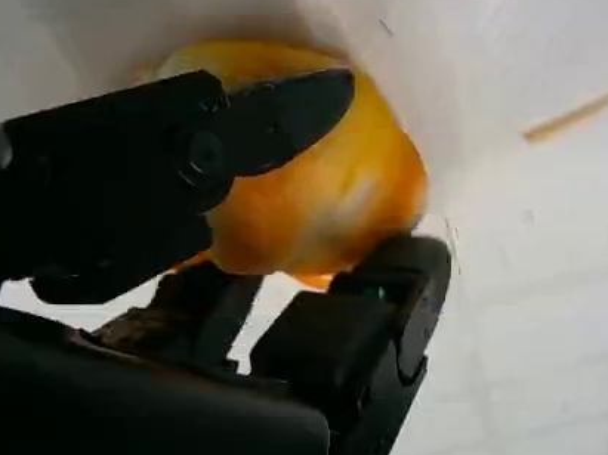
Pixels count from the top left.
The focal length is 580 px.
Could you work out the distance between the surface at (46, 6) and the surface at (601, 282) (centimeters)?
About 23.4 cm.
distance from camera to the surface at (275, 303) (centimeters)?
About 23.8 cm.
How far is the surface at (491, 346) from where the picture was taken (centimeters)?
About 28.3 cm.
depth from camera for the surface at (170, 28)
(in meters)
About 0.168 m.
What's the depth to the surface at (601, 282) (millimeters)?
About 250 mm.
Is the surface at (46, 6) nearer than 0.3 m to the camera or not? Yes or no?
Yes.
